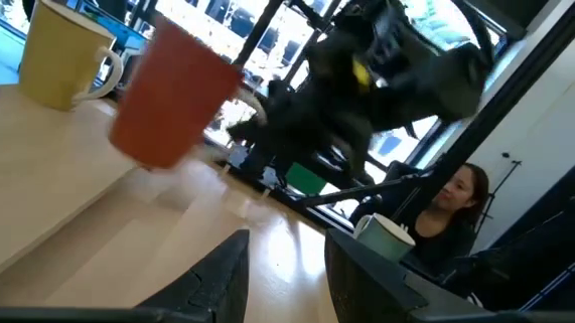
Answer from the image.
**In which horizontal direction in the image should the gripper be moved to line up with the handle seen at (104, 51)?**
left

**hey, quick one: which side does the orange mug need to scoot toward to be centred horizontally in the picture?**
right

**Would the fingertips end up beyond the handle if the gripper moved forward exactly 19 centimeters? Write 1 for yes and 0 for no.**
0

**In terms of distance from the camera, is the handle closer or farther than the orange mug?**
farther

